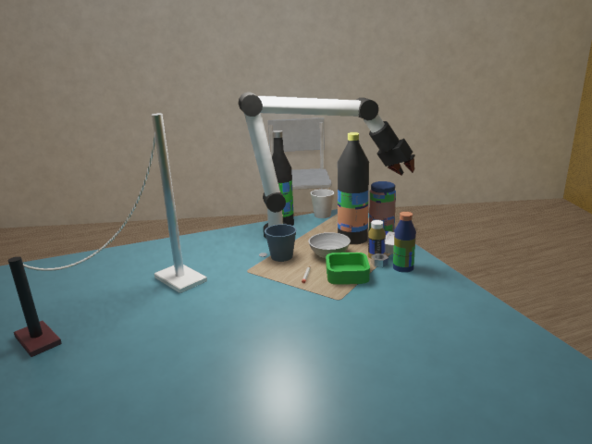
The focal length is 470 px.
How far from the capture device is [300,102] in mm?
1296

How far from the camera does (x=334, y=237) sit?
1.33 meters

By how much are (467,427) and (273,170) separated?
0.84 m

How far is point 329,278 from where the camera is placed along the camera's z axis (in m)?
1.15

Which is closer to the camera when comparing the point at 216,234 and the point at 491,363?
the point at 491,363

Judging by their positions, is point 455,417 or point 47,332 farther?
point 47,332

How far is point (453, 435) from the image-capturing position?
71.3 centimetres

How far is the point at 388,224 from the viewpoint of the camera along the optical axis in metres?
1.38

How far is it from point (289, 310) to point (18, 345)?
1.844 ft

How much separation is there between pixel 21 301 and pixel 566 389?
101.0cm

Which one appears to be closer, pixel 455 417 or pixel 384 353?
pixel 455 417

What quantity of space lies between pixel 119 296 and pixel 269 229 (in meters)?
0.42

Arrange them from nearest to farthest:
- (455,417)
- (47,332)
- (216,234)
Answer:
(455,417)
(47,332)
(216,234)

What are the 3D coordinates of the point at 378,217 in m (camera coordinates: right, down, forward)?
(0.240, -0.012, 1.370)

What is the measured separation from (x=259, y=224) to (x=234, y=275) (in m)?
0.35

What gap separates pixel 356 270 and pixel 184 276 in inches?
16.91

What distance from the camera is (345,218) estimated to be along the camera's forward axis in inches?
52.55

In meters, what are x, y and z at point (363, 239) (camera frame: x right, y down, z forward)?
(0.196, 0.049, 1.362)

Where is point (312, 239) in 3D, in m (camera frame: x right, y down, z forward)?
(0.045, 0.047, 1.312)

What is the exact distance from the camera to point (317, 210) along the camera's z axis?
1.55m

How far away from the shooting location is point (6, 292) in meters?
1.17

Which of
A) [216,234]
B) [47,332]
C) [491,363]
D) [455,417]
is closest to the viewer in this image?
[455,417]

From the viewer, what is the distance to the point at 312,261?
4.163 ft
